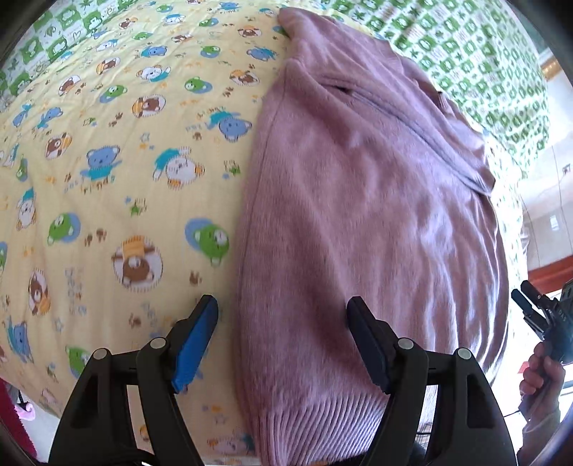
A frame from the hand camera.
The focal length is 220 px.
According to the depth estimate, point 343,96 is 7.4 inches from the camera.
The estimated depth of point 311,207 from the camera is 5.2 inches.
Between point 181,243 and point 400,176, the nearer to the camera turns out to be point 181,243.
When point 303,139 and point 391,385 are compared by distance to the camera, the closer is point 391,385.
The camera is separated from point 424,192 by 7.8 inches.
